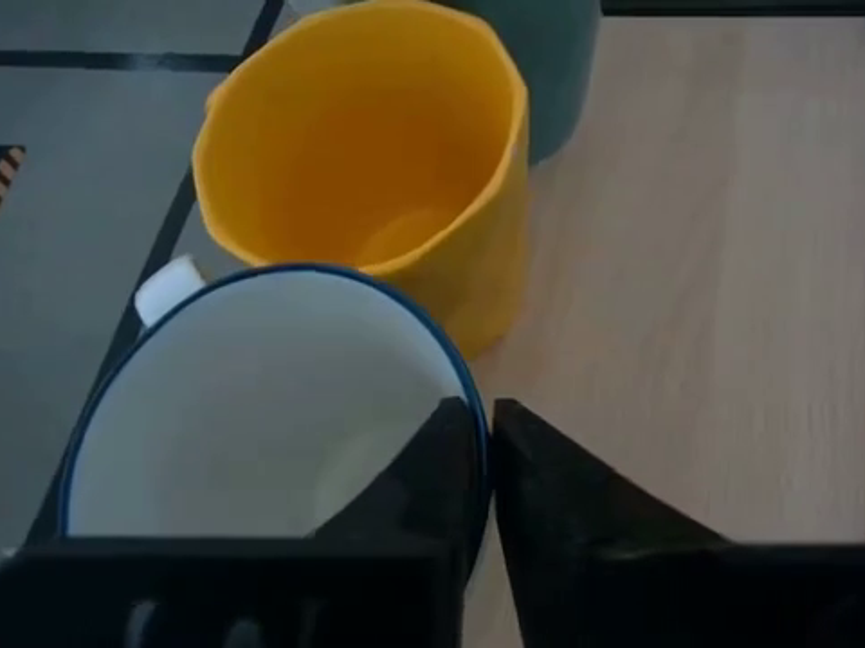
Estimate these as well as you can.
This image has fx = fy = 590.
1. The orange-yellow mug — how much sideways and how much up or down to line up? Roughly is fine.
The offset is 34 mm to the left and 47 mm up.
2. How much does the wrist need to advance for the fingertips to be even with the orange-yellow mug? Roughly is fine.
About 103 mm along the axis.
